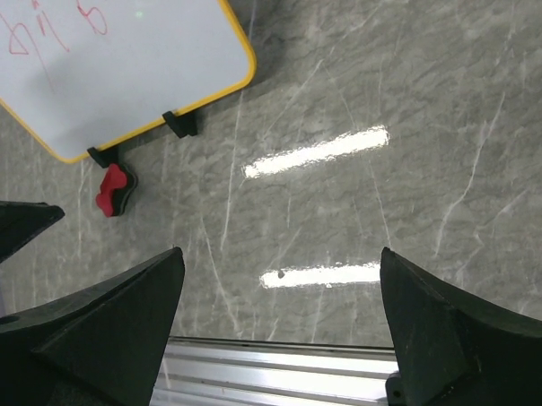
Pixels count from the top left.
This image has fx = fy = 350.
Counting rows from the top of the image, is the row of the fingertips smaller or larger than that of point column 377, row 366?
Smaller
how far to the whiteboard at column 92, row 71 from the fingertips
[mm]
340 mm
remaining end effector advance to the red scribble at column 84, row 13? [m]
0.266 m
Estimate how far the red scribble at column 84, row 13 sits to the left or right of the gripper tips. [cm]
Left: 18.9 cm
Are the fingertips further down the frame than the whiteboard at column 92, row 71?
Yes
